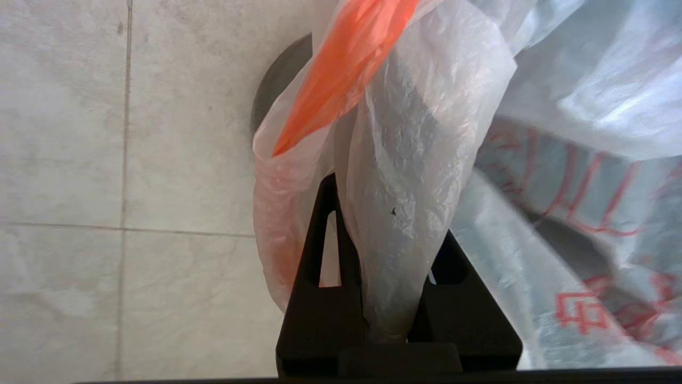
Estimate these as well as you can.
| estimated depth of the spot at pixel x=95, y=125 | 32.7 centimeters. |
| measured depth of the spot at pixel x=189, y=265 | 39.4 centimeters. |
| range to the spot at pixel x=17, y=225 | 33.2 centimeters. |
